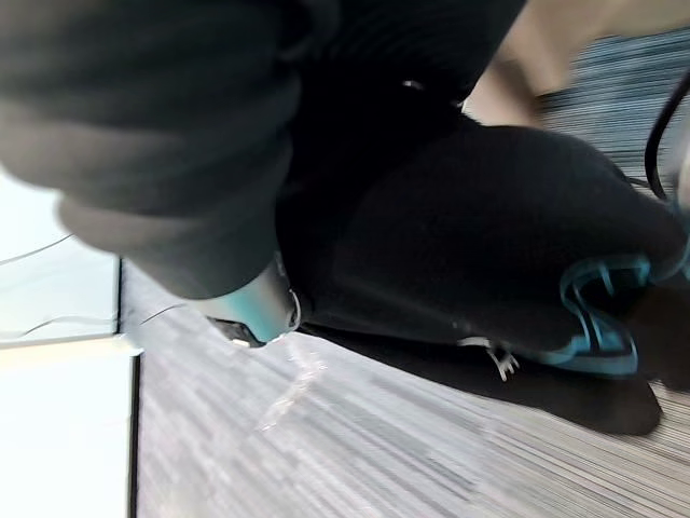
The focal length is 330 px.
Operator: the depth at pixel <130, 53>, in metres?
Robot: 0.052
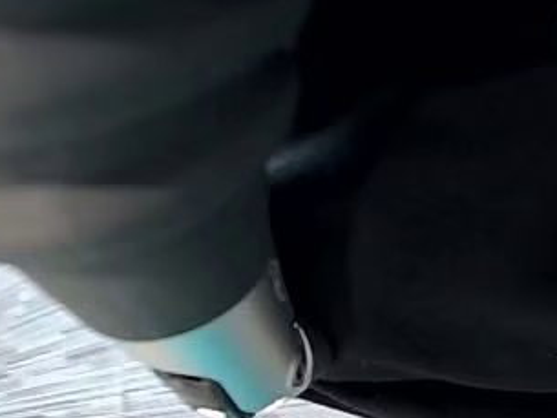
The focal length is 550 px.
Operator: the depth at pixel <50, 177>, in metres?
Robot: 0.074
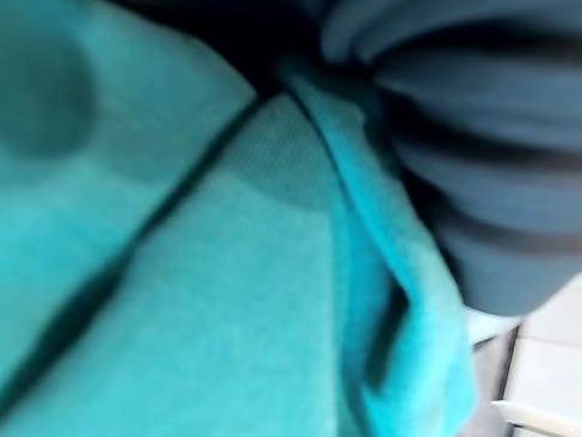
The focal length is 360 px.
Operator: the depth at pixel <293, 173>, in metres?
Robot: 0.072
